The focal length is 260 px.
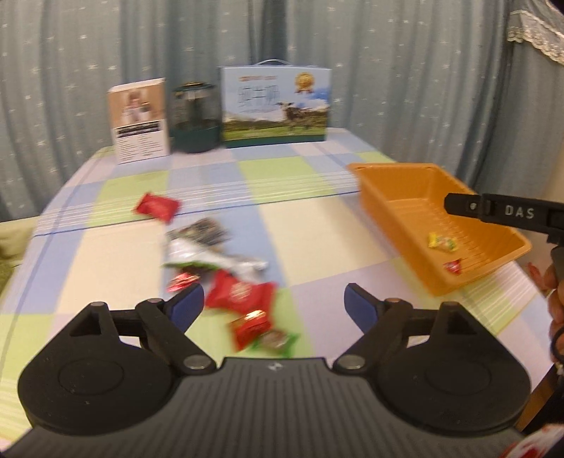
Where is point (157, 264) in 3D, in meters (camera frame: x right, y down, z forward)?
(-0.149, 0.053, 0.309)

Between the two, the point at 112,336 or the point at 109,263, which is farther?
the point at 109,263

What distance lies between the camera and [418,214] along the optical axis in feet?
1.390

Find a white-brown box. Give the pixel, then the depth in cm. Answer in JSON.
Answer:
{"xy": [139, 119], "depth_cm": 51.8}

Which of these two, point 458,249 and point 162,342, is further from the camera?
point 458,249

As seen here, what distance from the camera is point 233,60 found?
629 millimetres

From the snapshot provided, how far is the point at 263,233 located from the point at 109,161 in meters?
0.491

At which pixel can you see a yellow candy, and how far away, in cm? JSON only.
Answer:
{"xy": [442, 242], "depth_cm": 33.9}

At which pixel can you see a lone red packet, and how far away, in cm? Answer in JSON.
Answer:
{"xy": [157, 208], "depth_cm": 37.5}

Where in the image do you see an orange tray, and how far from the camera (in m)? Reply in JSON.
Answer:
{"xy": [387, 168], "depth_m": 0.425}

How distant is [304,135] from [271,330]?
55.3 centimetres

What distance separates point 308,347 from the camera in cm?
23.0

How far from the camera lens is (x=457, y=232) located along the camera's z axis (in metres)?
0.380

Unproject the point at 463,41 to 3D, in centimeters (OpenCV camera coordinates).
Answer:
(83.6, -80.6, 72.0)

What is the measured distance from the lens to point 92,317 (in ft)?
0.245

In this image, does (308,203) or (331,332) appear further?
(308,203)

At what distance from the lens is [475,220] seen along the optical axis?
0.351 meters

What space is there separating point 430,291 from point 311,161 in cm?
39.0

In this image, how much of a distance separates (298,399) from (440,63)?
4.206 feet

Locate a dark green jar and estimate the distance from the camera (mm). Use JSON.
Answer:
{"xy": [193, 116], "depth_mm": 561}

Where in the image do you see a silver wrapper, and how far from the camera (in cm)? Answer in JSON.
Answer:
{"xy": [197, 254], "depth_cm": 28.7}

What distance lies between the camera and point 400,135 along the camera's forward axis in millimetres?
1054

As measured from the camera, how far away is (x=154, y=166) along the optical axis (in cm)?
54.0
